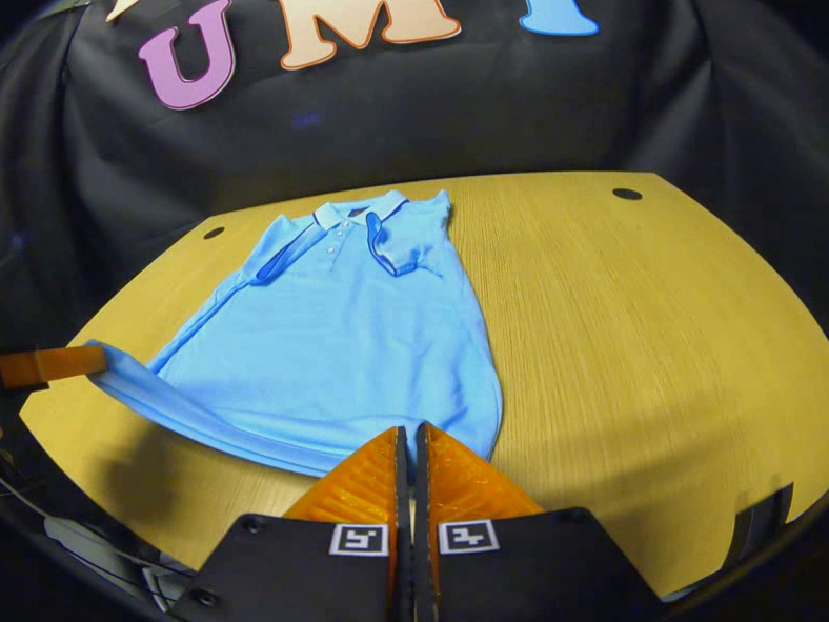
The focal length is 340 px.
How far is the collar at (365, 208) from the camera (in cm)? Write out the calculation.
Physical size ≈ 16.2 cm
Edge pixels: (315, 219), (405, 201)
Apparent size = √((405 - 315)² + (219 - 201)²) = 92 px
Depth = focal length · physical size / apparent size = 340 · 16.2 / 92 = 59.9 cm
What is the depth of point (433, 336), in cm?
30.2
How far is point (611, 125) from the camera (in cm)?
55.1
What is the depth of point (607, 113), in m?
0.53
